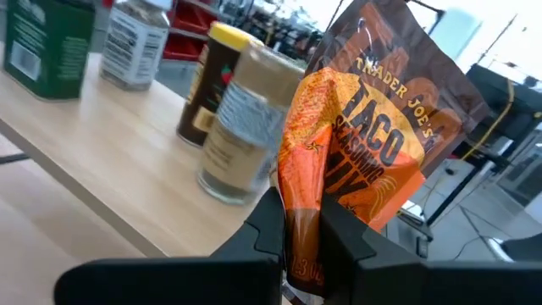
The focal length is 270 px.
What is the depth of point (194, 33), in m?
3.033
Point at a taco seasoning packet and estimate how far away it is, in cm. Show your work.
Position in the image: (364, 145)
Endpoints: (294, 96), (409, 198)
Size in pixels = √((409 - 294)² + (198 - 96)²) = 154 px
True size ≈ 6.1 cm
Depth = focal length × true size / size in pixels = 270 × 6.1 / 154 = 10.7 cm
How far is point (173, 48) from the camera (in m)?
2.947
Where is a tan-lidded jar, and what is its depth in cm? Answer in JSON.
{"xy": [241, 127], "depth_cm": 18.6}
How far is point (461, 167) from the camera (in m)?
2.333
